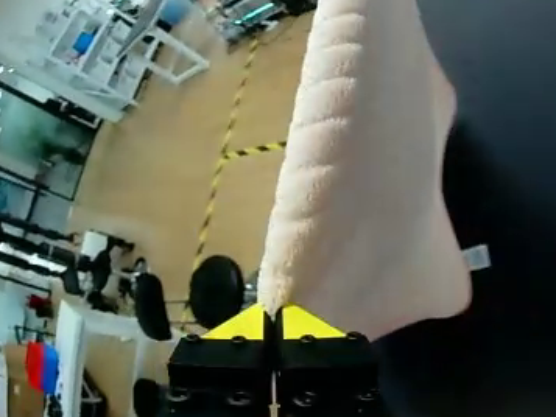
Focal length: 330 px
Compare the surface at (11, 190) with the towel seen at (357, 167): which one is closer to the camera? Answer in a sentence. Of the surface at (11, 190) and the towel seen at (357, 167), the camera is closer to the towel seen at (357, 167).
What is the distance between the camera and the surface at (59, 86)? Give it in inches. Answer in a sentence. In this image, the depth of the surface at (59, 86) is roughly 112.8 inches.
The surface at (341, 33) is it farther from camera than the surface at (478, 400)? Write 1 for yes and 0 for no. 0
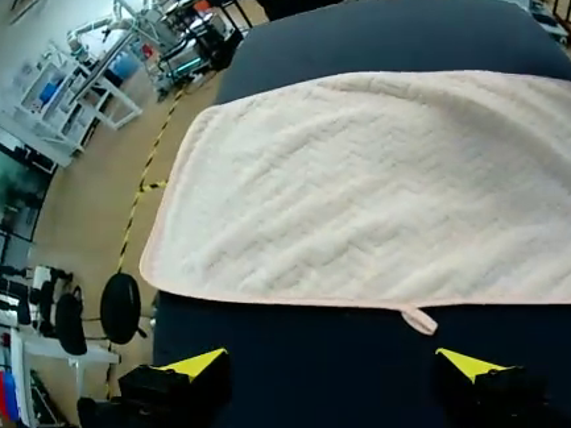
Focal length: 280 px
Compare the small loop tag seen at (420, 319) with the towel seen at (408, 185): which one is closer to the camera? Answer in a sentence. Of the small loop tag seen at (420, 319) and the towel seen at (408, 185), the camera is closer to the small loop tag.
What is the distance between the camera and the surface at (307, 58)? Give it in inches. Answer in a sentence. In this image, the depth of the surface at (307, 58) is roughly 17.2 inches.
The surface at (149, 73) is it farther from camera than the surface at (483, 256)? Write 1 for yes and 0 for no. 1
